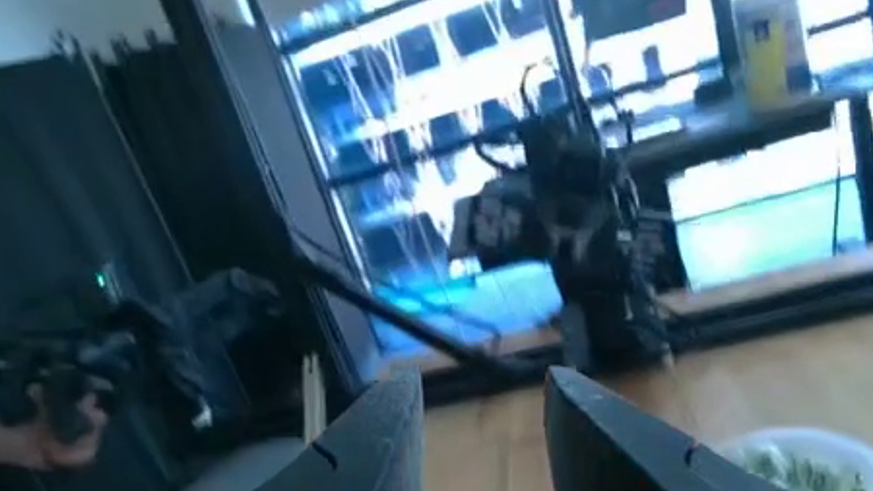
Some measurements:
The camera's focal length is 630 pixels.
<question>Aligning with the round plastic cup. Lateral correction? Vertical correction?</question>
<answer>24.5cm right and 19.1cm down to line up with the round plastic cup.</answer>
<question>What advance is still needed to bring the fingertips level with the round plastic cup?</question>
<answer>Close to 25.5cm.</answer>
